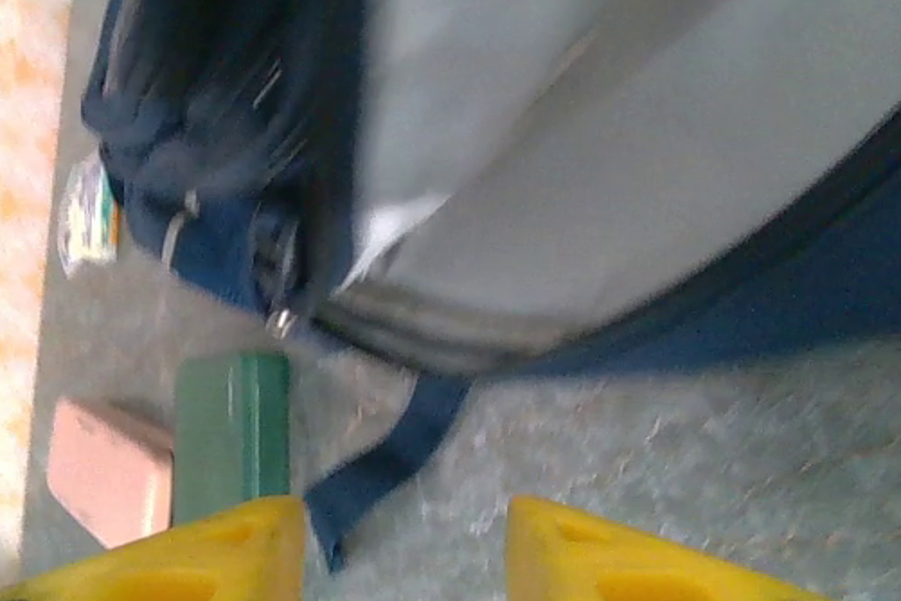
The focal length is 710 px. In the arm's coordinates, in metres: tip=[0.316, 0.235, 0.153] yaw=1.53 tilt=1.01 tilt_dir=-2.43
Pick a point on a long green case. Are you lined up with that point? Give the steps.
Long green case: at (231, 398)
Spot straight below the gripper: (786, 473)
Gap right in the image ~ -0.237 m
Gap up in the image ~ 0.023 m
Image right, in the arm's axes = (cos(yaw), sin(yaw)) = (cos(1.53), sin(1.53)) = (0.041, 0.999)
Image up, in the arm's axes = (-sin(yaw), cos(yaw)) = (-0.999, 0.041)
Move = gap right * image right + gap up * image up = -0.237 * (0.041, 0.999) + 0.023 * (-0.999, 0.041) = (-0.033, -0.236) m
Goal = tip + move = (0.316, 0.235) + (-0.033, -0.236) = (0.283, -0.001) m
Distance to move = sqrt((-0.033)**2 + (-0.236)**2) = 0.238 m
Lined up (within 0.02 m)? 0.238 >= 0.02, so no
